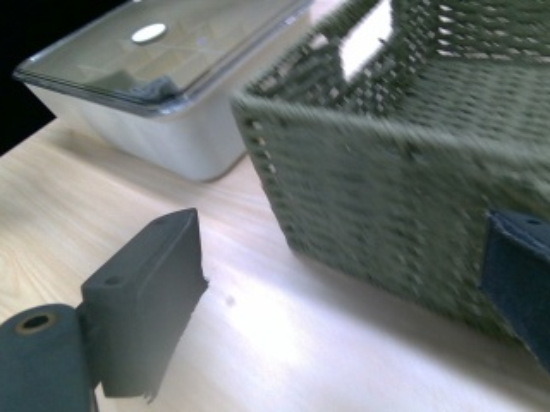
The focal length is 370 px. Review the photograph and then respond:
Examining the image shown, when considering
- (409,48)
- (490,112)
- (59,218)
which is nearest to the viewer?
(490,112)

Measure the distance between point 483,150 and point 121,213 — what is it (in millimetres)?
299

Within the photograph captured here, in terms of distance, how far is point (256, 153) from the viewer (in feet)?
0.633

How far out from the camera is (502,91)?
0.292 meters

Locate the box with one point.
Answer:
[176,78]

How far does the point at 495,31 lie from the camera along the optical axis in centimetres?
30.9

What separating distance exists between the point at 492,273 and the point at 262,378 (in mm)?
155

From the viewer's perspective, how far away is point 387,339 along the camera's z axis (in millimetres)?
197

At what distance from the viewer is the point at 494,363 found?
0.566 feet

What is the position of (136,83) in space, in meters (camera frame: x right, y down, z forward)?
(-0.145, -0.130, 0.406)

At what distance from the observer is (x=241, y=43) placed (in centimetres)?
30.2

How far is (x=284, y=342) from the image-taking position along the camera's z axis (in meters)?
0.214

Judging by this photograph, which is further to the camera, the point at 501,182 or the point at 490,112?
the point at 490,112

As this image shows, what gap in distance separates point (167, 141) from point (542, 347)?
0.275 metres

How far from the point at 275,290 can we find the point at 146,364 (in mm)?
171

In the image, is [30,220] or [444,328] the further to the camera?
[30,220]

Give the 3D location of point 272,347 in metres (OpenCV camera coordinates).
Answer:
(-0.001, 0.081, 0.215)

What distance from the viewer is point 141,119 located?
0.941ft
